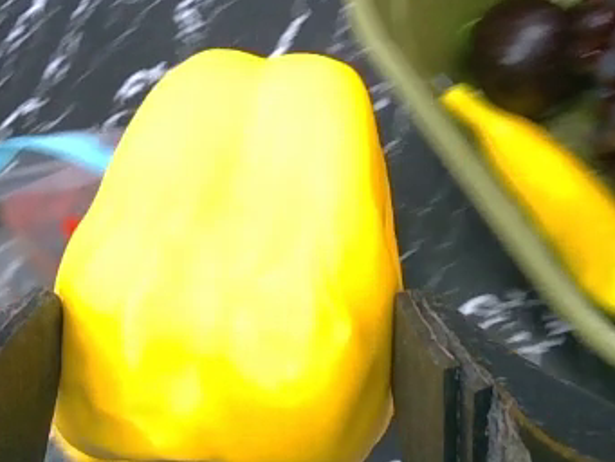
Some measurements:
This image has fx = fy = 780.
I need the actual distance from pixel (298, 396) to pixel (612, 347), not the on-screen one. A rough figure will do.
16 cm
please estimate depth for the yellow pepper located at (229, 278)
A rough figure will do.
14 cm
how far away is pixel (228, 203) from the camera in this shot
A rough figure will do.
14 cm
Depth check: which is nearer the camera, pixel (440, 441) or pixel (298, 396)?
pixel (440, 441)
Checking: how far is pixel (220, 228) from my camera right now? A rough figure will do.
14 cm
How far from the camera would you say pixel (329, 459) is? A rough figure will do.
14 cm
Determine whether pixel (165, 327) is located at a distance greater than 6 cm from the camera. True or false?
true
How far from pixel (440, 441) is the yellow pepper located at (229, 278)? A rough figure will do.
5 cm
